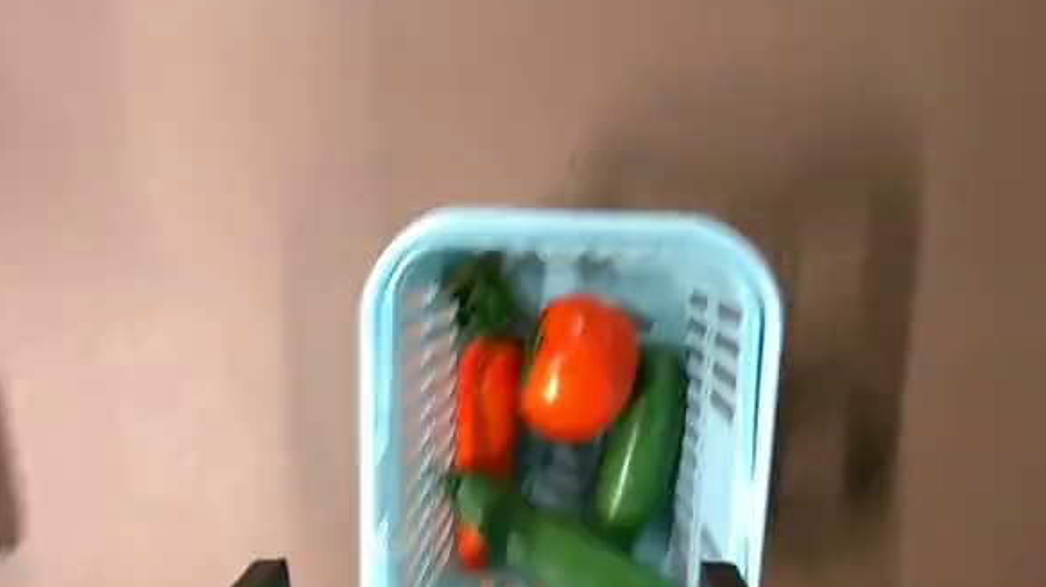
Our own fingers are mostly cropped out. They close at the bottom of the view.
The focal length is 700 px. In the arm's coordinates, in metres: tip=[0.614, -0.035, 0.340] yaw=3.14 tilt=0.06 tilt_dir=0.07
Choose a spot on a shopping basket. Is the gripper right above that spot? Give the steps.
Shopping basket: at (387, 482)
Spot straight below the gripper: (552, 365)
Error right in the picture ≈ -0.081 m
Error up in the picture ≈ -0.048 m
Picture right, in the arm's axes = (cos(yaw), sin(yaw)) = (cos(3.14), sin(3.14)) = (-1.000, 0.002)
Picture up, in the arm's axes = (-sin(yaw), cos(yaw)) = (-0.002, -1.000)
Move = error right · picture right + error up · picture up = -0.081 · (-1.000, 0.002) + (-0.048) · (-0.002, -1.000) = (0.081, 0.048) m
New position = tip + move = (0.614, -0.035) + (0.081, 0.048) = (0.695, 0.013) m
Length of the move = √(0.081² + 0.048²) = 0.094 m
Lined up (within 0.02 m)? 0.094 ≥ 0.02, so no
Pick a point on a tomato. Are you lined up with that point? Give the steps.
Tomato: at (583, 367)
Spot straight below the gripper: (552, 365)
Error right in the picture ≈ 0.018 m
Error up in the picture ≈ -0.001 m
Picture right, in the arm's axes = (cos(yaw), sin(yaw)) = (cos(3.14), sin(3.14)) = (-1.000, 0.002)
Picture up, in the arm's axes = (-sin(yaw), cos(yaw)) = (-0.002, -1.000)
Move = error right · picture right + error up · picture up = 0.018 · (-1.000, 0.002) + (-0.001) · (-0.002, -1.000) = (-0.018, 0.001) m
New position = tip + move = (0.614, -0.035) + (-0.018, 0.001) = (0.596, -0.034) m
Length of the move = √((-0.018)² + 0.001²) = 0.018 m
Lined up (within 0.02 m)? 0.018 < 0.02, so yes
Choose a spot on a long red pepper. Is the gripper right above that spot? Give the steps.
Long red pepper: at (484, 403)
Spot straight below the gripper: (552, 365)
Error right in the picture ≈ -0.046 m
Error up in the picture ≈ -0.032 m
Picture right, in the arm's axes = (cos(yaw), sin(yaw)) = (cos(3.14), sin(3.14)) = (-1.000, 0.002)
Picture up, in the arm's axes = (-sin(yaw), cos(yaw)) = (-0.002, -1.000)
Move = error right · picture right + error up · picture up = -0.046 · (-1.000, 0.002) + (-0.032) · (-0.002, -1.000) = (0.046, 0.032) m
New position = tip + move = (0.614, -0.035) + (0.046, 0.032) = (0.660, -0.003) m
Length of the move = √(0.046² + 0.032²) = 0.056 m
Lined up (within 0.02 m)? 0.056 ≥ 0.02, so no
